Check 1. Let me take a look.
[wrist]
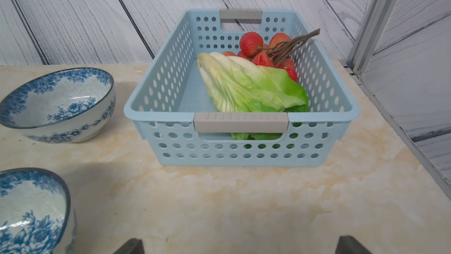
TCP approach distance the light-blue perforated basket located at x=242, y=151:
0.106 meters.
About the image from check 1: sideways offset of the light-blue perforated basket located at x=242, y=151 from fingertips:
Right 0.003 meters.
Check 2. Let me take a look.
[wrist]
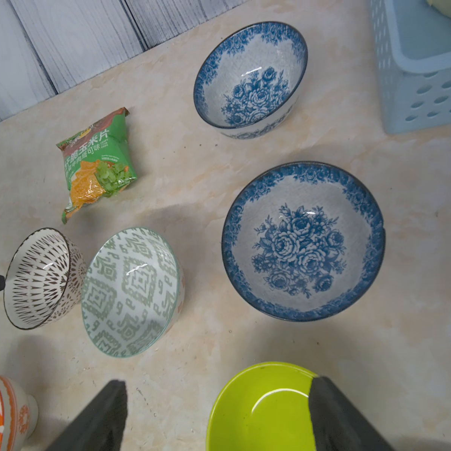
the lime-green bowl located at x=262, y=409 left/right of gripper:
Right.
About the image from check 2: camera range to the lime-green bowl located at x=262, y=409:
0.210 meters.
